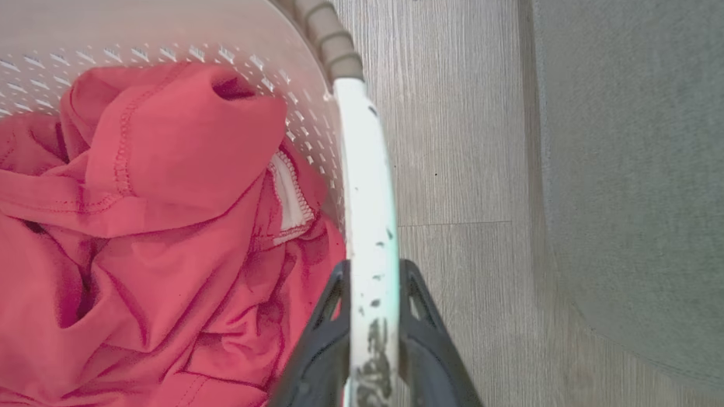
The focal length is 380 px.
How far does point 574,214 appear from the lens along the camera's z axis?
251 millimetres

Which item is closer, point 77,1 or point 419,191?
point 77,1

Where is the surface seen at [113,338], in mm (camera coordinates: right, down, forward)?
(-114, 62, 177)

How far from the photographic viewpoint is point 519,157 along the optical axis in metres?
0.436

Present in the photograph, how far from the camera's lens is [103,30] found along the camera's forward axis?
15.7 centimetres

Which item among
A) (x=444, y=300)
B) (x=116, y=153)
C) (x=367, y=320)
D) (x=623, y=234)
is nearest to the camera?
(x=367, y=320)

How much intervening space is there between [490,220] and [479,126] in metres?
0.110

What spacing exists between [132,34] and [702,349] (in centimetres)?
29.9

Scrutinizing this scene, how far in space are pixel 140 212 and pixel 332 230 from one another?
0.087 meters

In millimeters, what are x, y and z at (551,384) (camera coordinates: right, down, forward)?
(215, 205, 424)

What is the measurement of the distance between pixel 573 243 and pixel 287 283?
0.635ft

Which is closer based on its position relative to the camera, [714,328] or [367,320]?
[367,320]

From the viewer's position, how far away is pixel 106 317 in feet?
0.569

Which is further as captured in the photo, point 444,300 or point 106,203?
point 444,300

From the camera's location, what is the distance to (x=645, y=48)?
6.93 inches

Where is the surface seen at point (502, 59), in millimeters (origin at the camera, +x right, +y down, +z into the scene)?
(164, -168, 443)

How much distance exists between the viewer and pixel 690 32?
0.509 ft

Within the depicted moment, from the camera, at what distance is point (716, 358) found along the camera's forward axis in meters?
0.175

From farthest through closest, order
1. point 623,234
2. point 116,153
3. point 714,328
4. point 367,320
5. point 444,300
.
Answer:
point 444,300 > point 623,234 > point 714,328 > point 116,153 > point 367,320

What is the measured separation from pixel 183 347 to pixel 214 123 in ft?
0.366

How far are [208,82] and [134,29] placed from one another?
4.6 cm

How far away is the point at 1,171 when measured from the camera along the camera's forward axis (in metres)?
0.179

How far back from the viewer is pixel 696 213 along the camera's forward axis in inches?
6.26
